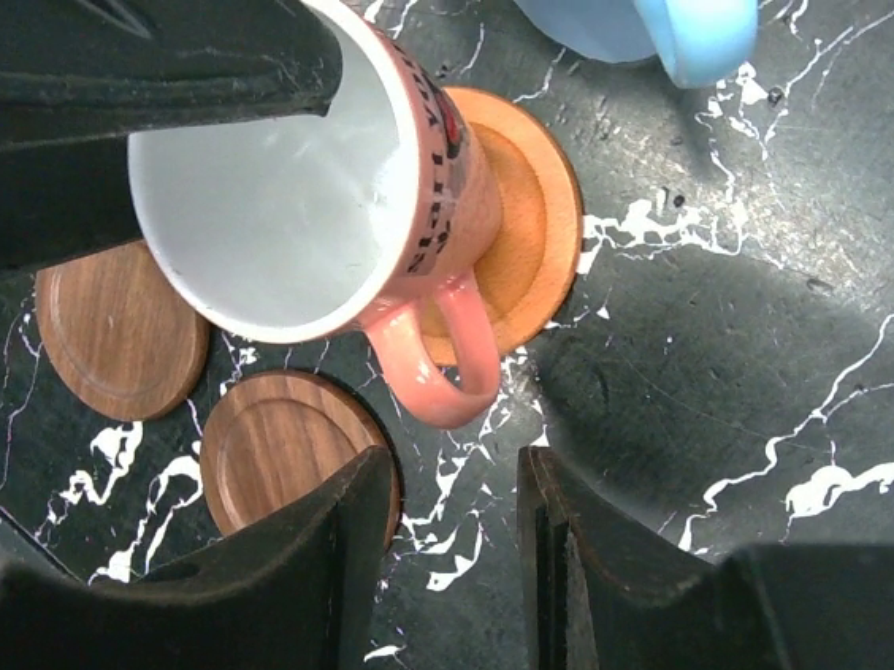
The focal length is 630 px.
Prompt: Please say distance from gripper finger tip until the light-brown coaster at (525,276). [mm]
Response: Approx. 74 millimeters

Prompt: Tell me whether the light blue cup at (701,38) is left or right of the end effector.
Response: Right

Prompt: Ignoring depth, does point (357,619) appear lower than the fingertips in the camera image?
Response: Yes

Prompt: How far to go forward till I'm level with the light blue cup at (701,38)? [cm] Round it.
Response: Approx. 2 centimeters

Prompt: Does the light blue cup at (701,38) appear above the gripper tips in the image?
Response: Yes

